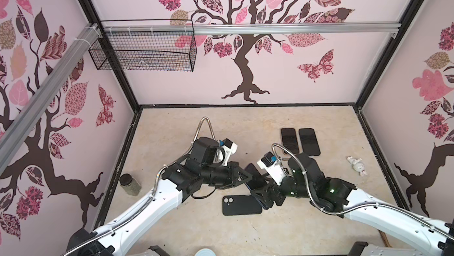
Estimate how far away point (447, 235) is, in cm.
42.2
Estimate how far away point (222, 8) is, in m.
0.904
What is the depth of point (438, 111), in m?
0.797
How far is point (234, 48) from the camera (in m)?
1.044
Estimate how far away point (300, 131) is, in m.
1.128
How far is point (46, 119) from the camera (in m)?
0.691
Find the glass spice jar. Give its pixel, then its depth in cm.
(129, 183), 86.3 cm
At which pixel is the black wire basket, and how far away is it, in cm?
(123, 44), 96.7 cm
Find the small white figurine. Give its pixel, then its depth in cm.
(358, 166), 97.9 cm
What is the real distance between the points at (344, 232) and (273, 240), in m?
0.255
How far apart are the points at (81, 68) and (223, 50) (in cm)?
55.2
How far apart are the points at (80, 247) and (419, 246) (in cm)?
61.4
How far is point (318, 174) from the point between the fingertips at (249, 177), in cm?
23.1
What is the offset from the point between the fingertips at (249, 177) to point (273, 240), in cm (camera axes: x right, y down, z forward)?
8.8, 23.5, 7.6
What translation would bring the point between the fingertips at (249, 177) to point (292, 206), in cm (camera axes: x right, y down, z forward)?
17.0, 14.0, 15.1
